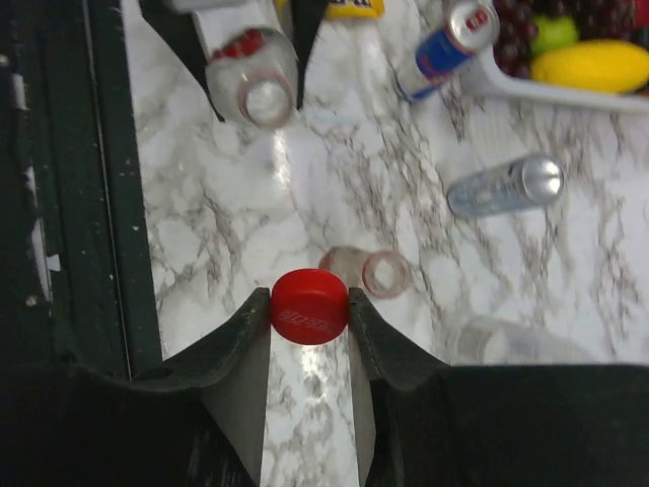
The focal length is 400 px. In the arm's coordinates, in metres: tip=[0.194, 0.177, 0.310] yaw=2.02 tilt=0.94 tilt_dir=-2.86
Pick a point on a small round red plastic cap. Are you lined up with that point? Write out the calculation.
Small round red plastic cap: at (309, 299)
Spot straight below the gripper: (310, 298)
Error right in the image: about -0.002 m
Error up in the image: about 0.000 m
Image right, in the arm's axes = (cos(yaw), sin(yaw)) = (cos(2.02), sin(2.02)) = (-0.434, 0.901)
Image up, in the arm's axes = (-sin(yaw), cos(yaw)) = (-0.901, -0.434)
Move = error right * image right + error up * image up = -0.002 * (-0.434, 0.901) + 0.000 * (-0.901, -0.434) = (0.001, -0.002) m
New position = tip + move = (0.194, 0.177) + (0.001, -0.002) = (0.195, 0.175) m
Distance to move = sqrt(0.001^2 + (-0.002)^2) = 0.002 m
Lined up (within 0.02 m)? 0.002 < 0.02, so yes
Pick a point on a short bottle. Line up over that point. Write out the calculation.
Short bottle: at (381, 273)
Spot straight below the gripper: (310, 298)
Error right in the image: about 0.089 m
Error up in the image: about 0.006 m
Image right, in the arm's axes = (cos(yaw), sin(yaw)) = (cos(2.02), sin(2.02)) = (-0.434, 0.901)
Image up, in the arm's axes = (-sin(yaw), cos(yaw)) = (-0.901, -0.434)
Move = error right * image right + error up * image up = 0.089 * (-0.434, 0.901) + 0.006 * (-0.901, -0.434) = (-0.044, 0.078) m
New position = tip + move = (0.194, 0.177) + (-0.044, 0.078) = (0.150, 0.255) m
Distance to move = sqrt((-0.044)^2 + 0.078^2) = 0.090 m
Already lined up (within 0.02 m)? 0.090 >= 0.02, so no
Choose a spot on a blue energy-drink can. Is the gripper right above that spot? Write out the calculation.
Blue energy-drink can: at (470, 30)
Spot straight below the gripper: (310, 298)
Error right in the image: about 0.180 m
Error up in the image: about 0.224 m
Image right, in the arm's axes = (cos(yaw), sin(yaw)) = (cos(2.02), sin(2.02)) = (-0.434, 0.901)
Image up, in the arm's axes = (-sin(yaw), cos(yaw)) = (-0.901, -0.434)
Move = error right * image right + error up * image up = 0.180 * (-0.434, 0.901) + 0.224 * (-0.901, -0.434) = (-0.280, 0.065) m
New position = tip + move = (0.194, 0.177) + (-0.280, 0.065) = (-0.086, 0.242) m
Distance to move = sqrt((-0.280)^2 + 0.065^2) = 0.287 m
Lined up (within 0.02 m)? 0.287 >= 0.02, so no
